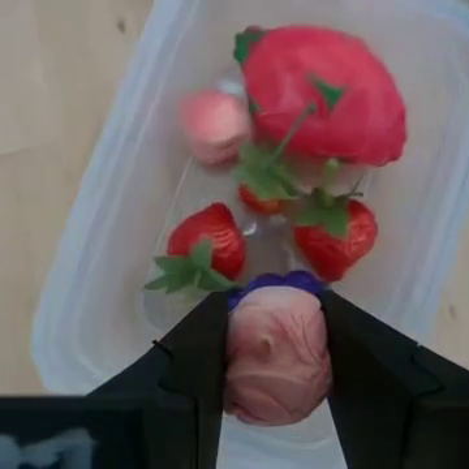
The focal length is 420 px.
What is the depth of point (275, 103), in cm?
15.4
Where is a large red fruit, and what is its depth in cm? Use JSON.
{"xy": [310, 65], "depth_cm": 14.9}
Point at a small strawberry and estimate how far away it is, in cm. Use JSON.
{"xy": [203, 261], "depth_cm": 15.8}
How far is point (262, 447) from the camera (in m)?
0.141
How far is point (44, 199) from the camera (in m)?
0.193
